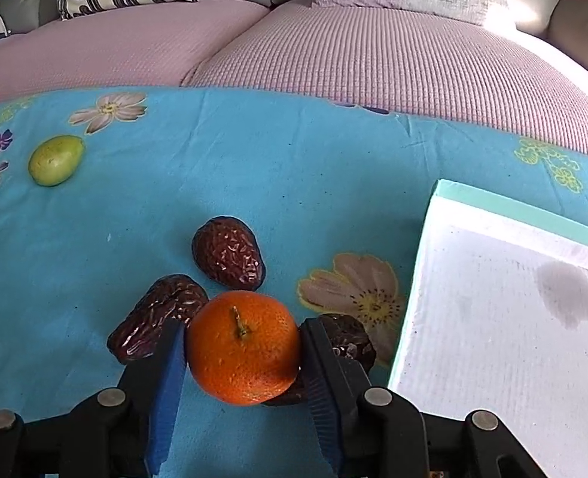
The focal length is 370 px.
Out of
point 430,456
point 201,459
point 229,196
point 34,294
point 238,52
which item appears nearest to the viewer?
point 430,456

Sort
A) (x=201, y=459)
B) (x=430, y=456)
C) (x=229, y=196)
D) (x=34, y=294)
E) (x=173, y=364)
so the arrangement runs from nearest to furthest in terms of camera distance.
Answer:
(x=430, y=456) → (x=173, y=364) → (x=201, y=459) → (x=34, y=294) → (x=229, y=196)

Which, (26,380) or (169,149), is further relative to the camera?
(169,149)

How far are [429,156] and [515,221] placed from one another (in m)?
0.095

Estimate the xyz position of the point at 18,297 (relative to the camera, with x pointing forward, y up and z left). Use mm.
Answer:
(180, -38, 170)

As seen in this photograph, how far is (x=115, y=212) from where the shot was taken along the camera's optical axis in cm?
23.2

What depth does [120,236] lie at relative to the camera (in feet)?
0.716

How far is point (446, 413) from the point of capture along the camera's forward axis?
0.482 feet

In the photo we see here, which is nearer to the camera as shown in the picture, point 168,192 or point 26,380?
point 26,380

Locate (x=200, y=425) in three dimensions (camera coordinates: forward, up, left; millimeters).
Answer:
(144, -83, 39)

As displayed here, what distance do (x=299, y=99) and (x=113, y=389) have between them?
12.06 inches

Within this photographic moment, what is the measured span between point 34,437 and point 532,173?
353 millimetres

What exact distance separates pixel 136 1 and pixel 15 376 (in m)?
0.810

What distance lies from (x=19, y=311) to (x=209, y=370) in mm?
155

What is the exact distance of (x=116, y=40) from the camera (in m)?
0.497

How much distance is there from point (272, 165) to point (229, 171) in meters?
0.032

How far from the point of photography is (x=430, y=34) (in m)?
0.467

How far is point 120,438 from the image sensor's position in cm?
6.5

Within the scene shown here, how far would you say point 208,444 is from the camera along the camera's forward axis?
13.9cm

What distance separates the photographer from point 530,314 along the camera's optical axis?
17.9 cm

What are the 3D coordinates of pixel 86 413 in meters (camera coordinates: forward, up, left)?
(0.066, -0.040, 0.045)

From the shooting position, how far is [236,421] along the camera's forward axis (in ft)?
0.483

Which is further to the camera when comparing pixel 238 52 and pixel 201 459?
pixel 238 52
